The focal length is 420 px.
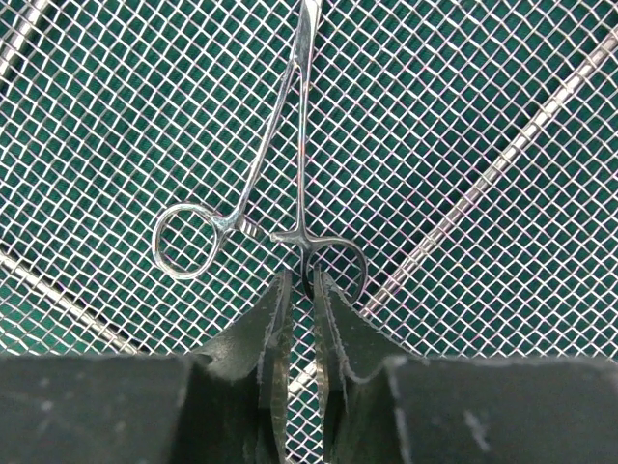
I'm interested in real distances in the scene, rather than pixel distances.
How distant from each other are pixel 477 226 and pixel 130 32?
139mm

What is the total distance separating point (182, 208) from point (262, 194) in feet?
0.095

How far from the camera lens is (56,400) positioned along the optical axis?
0.104 ft

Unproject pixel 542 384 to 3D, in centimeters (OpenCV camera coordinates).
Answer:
(1.8, 1.2, 3.2)

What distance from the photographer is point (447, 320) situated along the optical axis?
162 millimetres

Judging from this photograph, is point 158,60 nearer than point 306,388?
Yes

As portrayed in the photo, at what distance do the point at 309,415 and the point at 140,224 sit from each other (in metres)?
0.101

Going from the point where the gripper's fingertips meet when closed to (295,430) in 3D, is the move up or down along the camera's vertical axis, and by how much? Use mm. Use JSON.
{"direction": "down", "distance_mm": 65}

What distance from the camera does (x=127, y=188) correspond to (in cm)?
15.3

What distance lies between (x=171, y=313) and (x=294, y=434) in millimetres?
71

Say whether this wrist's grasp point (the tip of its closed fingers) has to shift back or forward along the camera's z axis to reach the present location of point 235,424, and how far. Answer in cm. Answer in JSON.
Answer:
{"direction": "back", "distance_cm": 9.8}

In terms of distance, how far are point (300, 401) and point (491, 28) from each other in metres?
0.154

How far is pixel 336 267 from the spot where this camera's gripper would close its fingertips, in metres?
0.015

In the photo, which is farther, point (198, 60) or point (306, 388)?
point (306, 388)

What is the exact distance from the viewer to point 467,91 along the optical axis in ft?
0.473

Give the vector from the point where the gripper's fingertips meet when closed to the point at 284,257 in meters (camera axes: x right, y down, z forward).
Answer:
(-0.007, -0.008, 0.006)

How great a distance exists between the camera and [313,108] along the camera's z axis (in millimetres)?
144

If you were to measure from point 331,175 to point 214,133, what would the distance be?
0.045m

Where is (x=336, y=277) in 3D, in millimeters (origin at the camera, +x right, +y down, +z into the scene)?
(10, 17, 158)

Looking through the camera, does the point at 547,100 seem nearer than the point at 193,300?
Yes

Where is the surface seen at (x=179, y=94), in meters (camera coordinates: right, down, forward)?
(-0.046, -0.048, 0.147)

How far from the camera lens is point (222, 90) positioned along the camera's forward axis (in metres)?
0.147

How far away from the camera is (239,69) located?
145 millimetres

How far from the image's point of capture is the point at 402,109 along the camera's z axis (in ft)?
0.481

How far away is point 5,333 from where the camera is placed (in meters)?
0.151
